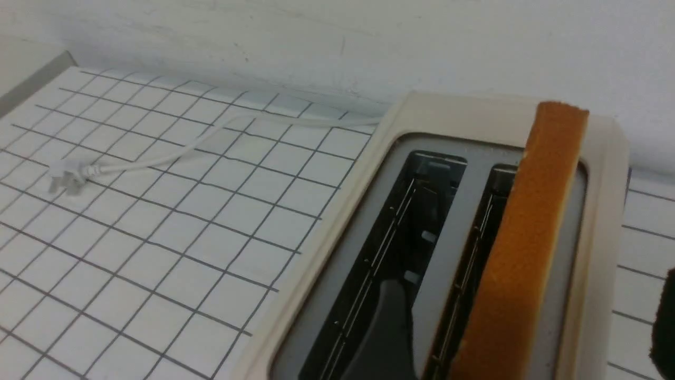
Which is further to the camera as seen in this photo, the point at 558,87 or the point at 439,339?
the point at 558,87

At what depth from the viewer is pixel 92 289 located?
17.80 inches

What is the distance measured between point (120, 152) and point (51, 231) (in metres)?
0.127

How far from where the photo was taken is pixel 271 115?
1.860 ft

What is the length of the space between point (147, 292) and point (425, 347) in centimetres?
34.1

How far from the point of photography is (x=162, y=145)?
1.931 feet

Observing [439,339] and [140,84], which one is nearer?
[439,339]

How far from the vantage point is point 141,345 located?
1.311 feet

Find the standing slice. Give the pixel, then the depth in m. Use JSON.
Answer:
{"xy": [532, 226], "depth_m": 0.139}

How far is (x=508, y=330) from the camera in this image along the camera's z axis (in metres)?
0.120

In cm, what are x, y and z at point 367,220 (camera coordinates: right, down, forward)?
(0.9, 1.0, 21.2)

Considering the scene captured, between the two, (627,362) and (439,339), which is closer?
(439,339)

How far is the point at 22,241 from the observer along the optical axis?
51.4 cm

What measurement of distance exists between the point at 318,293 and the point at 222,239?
294 mm

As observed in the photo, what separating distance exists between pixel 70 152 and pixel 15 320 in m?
0.247

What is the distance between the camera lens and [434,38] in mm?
420

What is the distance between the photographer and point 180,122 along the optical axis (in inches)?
24.27

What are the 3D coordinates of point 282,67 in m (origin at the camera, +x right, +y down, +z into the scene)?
(-0.075, -0.150, 0.549)
